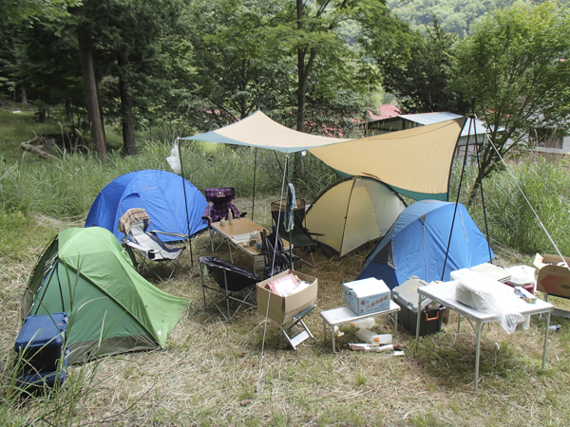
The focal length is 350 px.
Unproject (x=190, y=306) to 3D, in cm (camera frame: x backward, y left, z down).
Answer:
(-352, 96, 95)

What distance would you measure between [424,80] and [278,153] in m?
6.99

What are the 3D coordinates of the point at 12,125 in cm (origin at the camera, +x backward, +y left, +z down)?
(-1228, 966, -312)

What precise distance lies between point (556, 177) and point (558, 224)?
2.99ft

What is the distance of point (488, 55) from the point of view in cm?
524

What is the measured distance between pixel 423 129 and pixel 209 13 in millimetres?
10005

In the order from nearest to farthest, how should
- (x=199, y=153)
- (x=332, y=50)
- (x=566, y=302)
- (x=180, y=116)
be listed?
(x=566, y=302)
(x=332, y=50)
(x=199, y=153)
(x=180, y=116)

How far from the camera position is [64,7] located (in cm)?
559

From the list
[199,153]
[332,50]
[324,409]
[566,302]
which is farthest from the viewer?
[199,153]

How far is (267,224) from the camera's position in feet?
19.1

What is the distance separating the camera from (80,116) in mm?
10164

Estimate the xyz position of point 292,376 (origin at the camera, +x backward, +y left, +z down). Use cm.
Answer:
(-255, -5, 120)

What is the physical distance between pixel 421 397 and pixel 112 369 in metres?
2.23

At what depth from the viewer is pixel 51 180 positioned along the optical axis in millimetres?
6027

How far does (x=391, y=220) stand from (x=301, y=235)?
1375 millimetres

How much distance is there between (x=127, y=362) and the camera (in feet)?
8.78

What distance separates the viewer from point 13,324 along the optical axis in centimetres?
308

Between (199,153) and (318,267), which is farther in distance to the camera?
(199,153)

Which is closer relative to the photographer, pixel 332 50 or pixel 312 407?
pixel 312 407

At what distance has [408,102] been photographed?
12.9m

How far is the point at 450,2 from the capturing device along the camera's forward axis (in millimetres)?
42562

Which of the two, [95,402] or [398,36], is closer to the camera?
[95,402]

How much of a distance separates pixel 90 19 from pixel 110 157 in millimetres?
2855
